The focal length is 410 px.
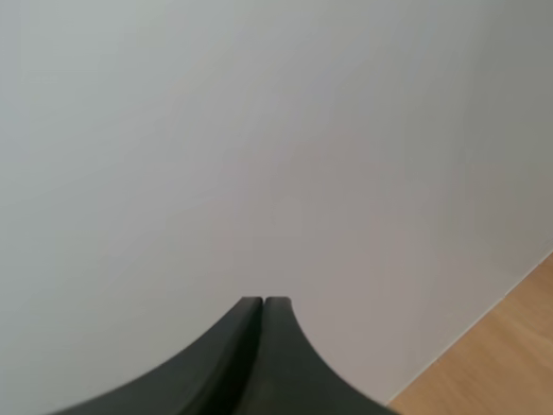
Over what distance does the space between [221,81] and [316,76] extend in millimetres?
79

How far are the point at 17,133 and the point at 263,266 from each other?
231 mm

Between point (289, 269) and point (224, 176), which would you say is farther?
point (289, 269)

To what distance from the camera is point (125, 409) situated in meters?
0.06

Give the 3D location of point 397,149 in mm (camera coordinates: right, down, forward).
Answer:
(115, -55, 384)

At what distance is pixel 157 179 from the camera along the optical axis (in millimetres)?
355

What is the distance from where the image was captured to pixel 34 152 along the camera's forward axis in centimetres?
33.2

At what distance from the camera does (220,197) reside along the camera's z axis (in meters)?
0.37

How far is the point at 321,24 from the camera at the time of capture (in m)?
0.33

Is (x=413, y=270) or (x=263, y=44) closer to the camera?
(x=263, y=44)

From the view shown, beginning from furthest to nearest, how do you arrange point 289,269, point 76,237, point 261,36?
point 289,269
point 76,237
point 261,36

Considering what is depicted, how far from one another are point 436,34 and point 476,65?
0.168ft

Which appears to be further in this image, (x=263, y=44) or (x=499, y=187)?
(x=499, y=187)

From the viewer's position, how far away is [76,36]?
307mm

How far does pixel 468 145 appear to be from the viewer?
39.5cm

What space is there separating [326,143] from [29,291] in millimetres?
293

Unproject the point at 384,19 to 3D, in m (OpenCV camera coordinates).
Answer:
(0.091, -0.157, 0.339)

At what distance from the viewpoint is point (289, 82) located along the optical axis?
34.3 cm

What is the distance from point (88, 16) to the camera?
0.994 ft

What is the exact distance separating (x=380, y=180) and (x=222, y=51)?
185mm

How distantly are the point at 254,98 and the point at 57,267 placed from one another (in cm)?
22.6

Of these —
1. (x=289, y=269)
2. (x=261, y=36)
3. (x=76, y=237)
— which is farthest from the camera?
(x=289, y=269)

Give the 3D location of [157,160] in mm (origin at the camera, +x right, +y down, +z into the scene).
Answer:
(-97, -39, 349)
